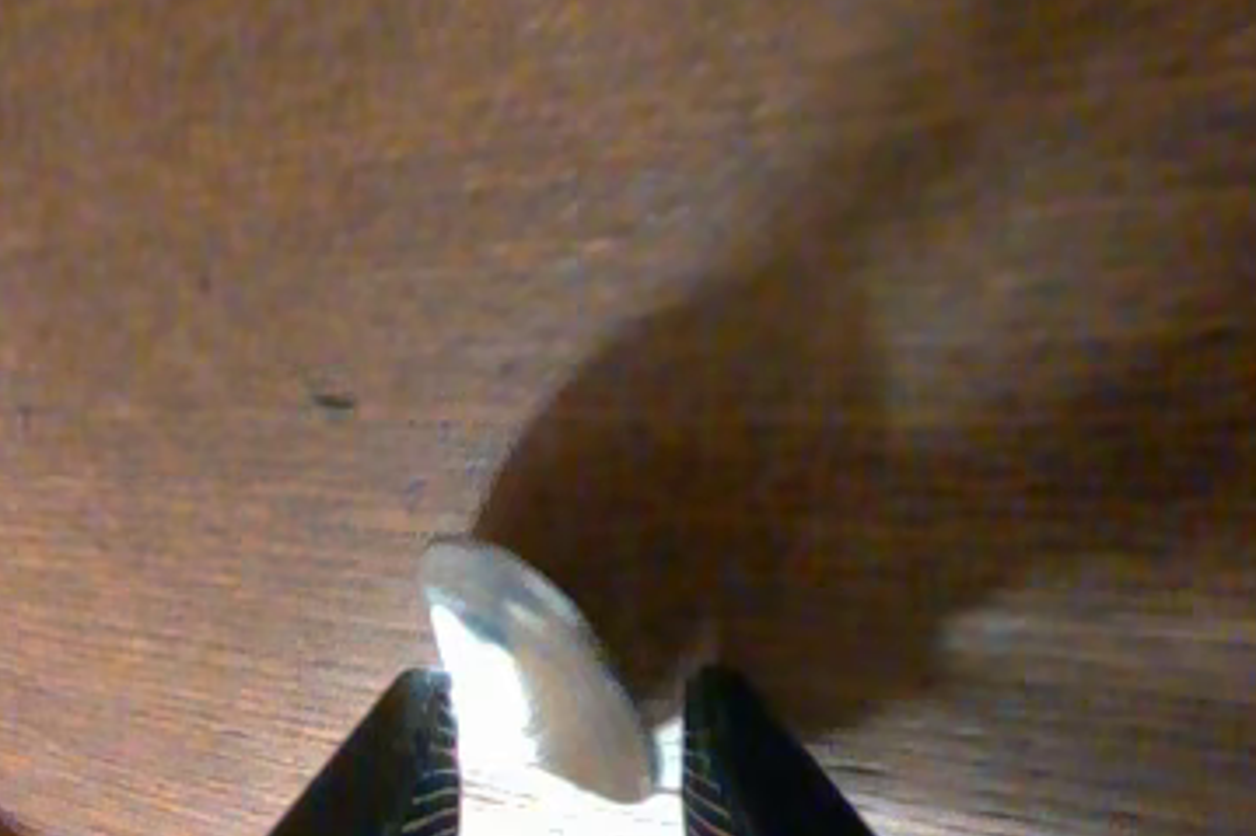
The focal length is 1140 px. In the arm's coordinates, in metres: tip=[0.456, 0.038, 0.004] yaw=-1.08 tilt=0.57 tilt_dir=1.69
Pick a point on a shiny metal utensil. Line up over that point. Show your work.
Shiny metal utensil: at (526, 655)
Going straight down, the gripper lands at: (599, 696)
Gap right in the image ≈ -0.007 m
Gap up in the image ≈ 0.002 m
Image right, in the arm's axes = (cos(yaw), sin(yaw)) = (cos(-1.08), sin(-1.08)) = (0.471, -0.882)
Image up, in the arm's axes = (-sin(yaw), cos(yaw)) = (0.882, 0.471)
Move = gap right * image right + gap up * image up = -0.007 * (0.471, -0.882) + 0.002 * (0.882, 0.471) = (-0.002, 0.007) m
Target = tip + move = (0.456, 0.038) + (-0.002, 0.007) = (0.454, 0.045) m
Distance to move = sqrt((-0.002)^2 + 0.007^2) = 0.007 m
Lined up before the move (within 0.02 m)? 0.007 < 0.02, so yes
